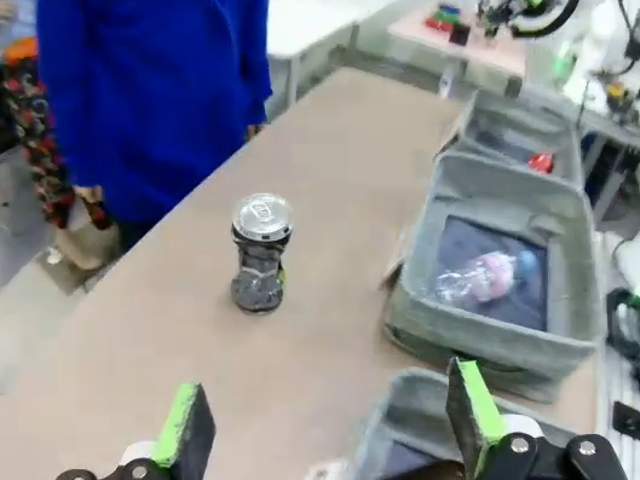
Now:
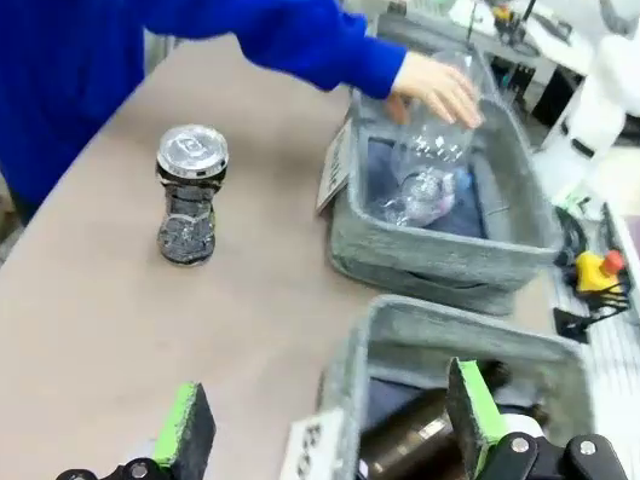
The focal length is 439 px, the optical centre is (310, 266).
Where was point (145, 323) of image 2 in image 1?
[206, 356]
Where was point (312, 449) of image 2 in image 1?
out of view
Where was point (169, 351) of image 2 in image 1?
[221, 383]
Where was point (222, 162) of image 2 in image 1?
[285, 229]
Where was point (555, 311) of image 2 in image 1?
[617, 404]
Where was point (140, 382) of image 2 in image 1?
hidden
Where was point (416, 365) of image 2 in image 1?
[440, 437]
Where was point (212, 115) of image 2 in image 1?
[305, 179]
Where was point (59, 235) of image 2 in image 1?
[149, 268]
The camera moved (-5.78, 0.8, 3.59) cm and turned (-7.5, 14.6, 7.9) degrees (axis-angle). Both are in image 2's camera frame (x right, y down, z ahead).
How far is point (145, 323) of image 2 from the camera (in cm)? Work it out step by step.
Same point in image 1: (206, 356)
Lens distortion: too large to triangulate
Depth ≈ 36.4 cm
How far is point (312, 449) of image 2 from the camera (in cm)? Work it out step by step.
Same point in image 1: out of view, so can't triangulate
Depth ≈ 29.4 cm
